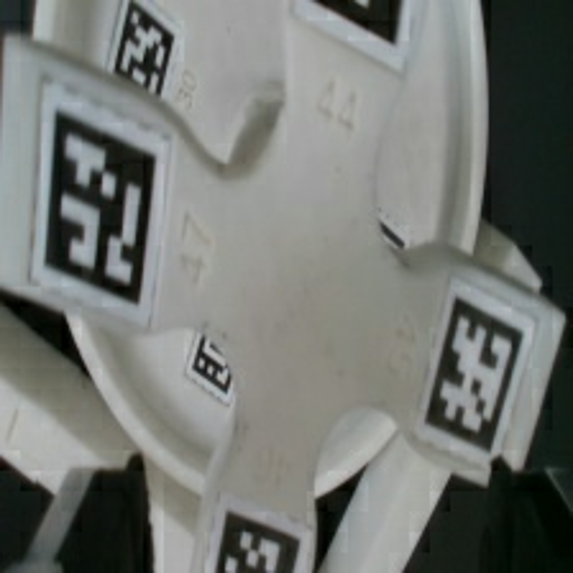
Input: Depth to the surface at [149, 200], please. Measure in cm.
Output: 8.6 cm
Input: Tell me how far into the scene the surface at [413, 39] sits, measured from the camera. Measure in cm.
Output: 8.5 cm
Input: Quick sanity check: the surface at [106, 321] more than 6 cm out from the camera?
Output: Yes
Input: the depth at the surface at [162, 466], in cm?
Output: 20.8 cm
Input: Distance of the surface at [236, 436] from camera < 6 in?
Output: Yes
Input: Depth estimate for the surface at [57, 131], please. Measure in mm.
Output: 81 mm
